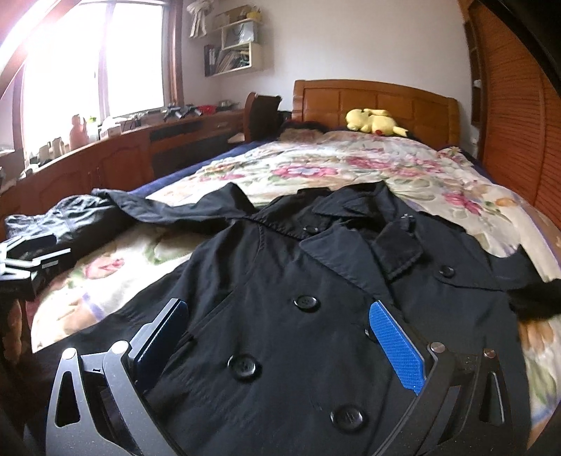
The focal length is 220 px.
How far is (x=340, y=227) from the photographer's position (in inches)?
12.39

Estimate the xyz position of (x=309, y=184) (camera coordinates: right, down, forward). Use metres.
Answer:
(0.069, -0.140, 0.547)

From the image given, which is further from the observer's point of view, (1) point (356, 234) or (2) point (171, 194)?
(2) point (171, 194)

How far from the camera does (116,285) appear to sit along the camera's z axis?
23.5cm

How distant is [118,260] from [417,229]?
1.648 feet

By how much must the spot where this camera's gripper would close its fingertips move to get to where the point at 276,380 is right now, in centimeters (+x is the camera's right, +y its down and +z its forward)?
(-0.5, 6.6, 0.7)

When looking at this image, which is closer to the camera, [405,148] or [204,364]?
[204,364]

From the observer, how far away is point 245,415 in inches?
4.26

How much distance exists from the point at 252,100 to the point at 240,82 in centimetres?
105.4

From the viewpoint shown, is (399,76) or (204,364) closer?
(204,364)

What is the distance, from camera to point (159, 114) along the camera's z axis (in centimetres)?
127.2

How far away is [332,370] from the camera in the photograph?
0.464ft

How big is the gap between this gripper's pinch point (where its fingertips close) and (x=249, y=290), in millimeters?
97

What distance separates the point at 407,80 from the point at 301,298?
194.2cm

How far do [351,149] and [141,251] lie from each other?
1.147 m

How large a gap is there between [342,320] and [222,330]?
108 millimetres

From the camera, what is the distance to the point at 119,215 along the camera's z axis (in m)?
0.365

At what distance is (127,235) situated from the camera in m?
0.363

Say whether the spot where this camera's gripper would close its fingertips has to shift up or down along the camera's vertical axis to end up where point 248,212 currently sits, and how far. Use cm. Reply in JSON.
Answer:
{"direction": "up", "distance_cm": 8.0}

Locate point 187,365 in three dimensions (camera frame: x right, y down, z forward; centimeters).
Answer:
(-7.4, 9.9, 13.9)

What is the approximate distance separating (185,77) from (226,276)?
6.720 feet

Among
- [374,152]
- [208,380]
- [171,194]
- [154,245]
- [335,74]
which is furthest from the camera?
[335,74]

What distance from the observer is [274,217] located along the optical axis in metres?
0.338

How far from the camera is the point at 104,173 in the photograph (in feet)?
2.565

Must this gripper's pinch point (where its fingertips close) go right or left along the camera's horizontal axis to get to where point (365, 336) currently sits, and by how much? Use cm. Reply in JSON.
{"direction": "right", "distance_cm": 7.2}

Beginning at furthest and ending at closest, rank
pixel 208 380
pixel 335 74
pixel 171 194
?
pixel 335 74
pixel 171 194
pixel 208 380

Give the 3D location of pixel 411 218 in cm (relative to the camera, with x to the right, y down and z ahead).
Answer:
(23.1, -3.8, 34.1)
